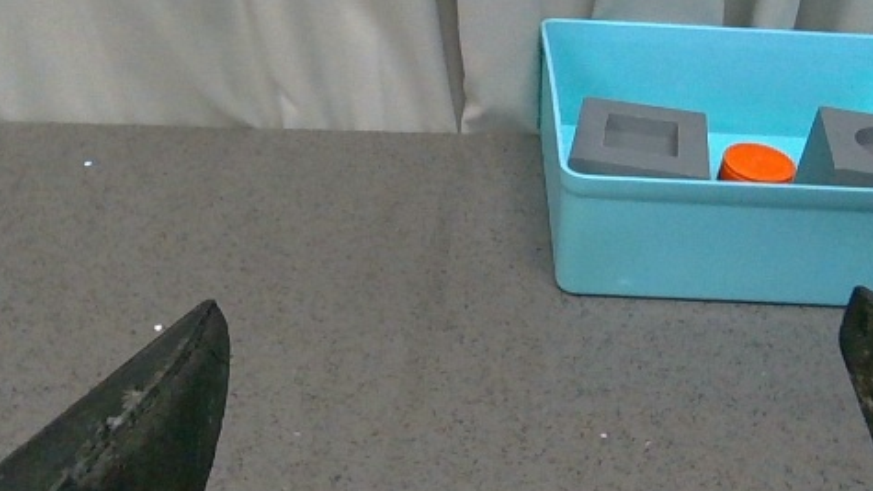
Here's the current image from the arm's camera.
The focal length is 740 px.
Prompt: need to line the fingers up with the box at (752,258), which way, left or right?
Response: Hmm, right.

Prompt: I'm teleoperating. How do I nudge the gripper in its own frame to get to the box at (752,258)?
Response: You'd move 17.6 cm right, 20.3 cm down and 29.6 cm forward.

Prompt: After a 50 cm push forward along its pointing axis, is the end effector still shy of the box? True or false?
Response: False

